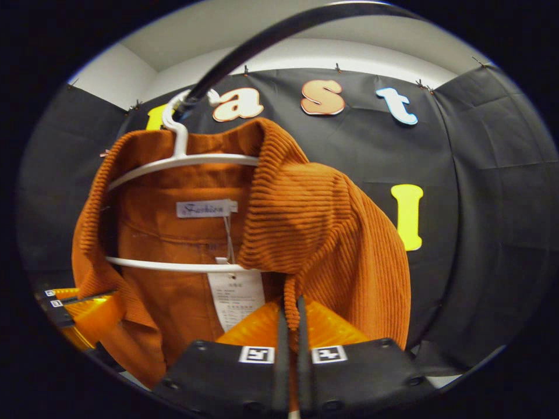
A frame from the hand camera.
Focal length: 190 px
which is deeper the point at (333, 230) or the point at (176, 240)
(1) the point at (176, 240) (2) the point at (333, 230)
1
How far is the point at (432, 155) from me, looking through this camera?
(1) 37 cm (2) 61 cm (3) 22 cm
2
Find the depth of the point at (440, 194).
(1) 87 cm (2) 40 cm (3) 59 cm
3
Can you tell me whether the point at (393, 198) or the point at (211, 214) is closer to the camera?
(1) the point at (393, 198) (2) the point at (211, 214)
2
